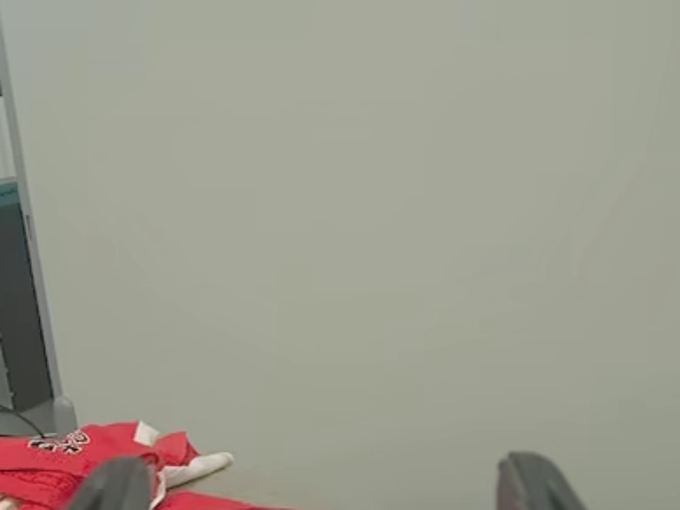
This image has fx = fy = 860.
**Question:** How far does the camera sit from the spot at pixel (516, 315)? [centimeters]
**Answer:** That's 78.1 cm.

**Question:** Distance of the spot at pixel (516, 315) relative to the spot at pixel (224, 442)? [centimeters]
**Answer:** Approximately 44.4 cm.

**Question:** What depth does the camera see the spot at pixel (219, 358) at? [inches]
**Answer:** Its depth is about 40.9 in.

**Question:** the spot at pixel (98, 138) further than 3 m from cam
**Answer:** no

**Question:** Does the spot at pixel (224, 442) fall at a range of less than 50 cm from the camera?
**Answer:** no

